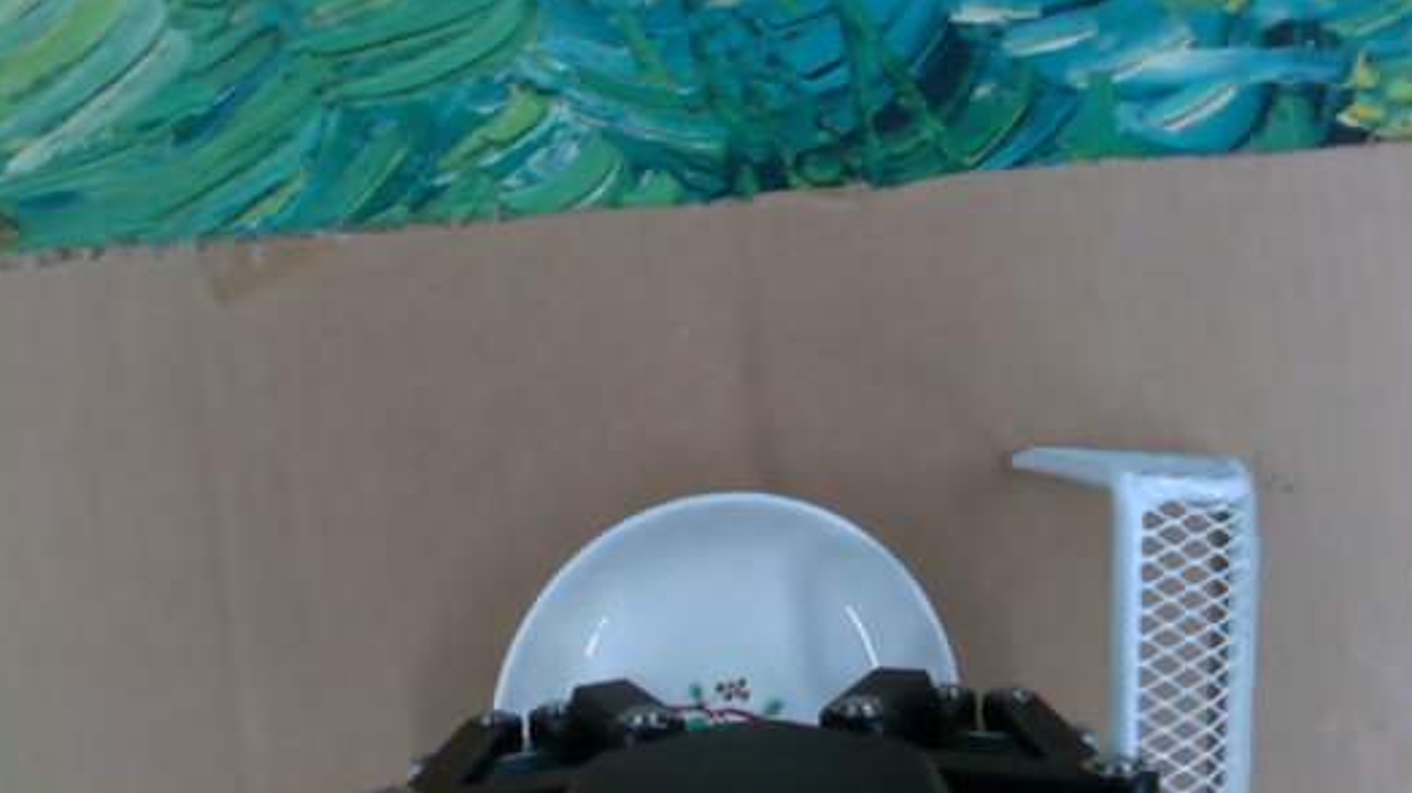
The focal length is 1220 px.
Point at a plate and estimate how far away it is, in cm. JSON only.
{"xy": [738, 605], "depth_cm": 25.9}
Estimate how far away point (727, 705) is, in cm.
25.9
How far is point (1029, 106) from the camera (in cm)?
30.1
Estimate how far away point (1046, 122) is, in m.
0.30
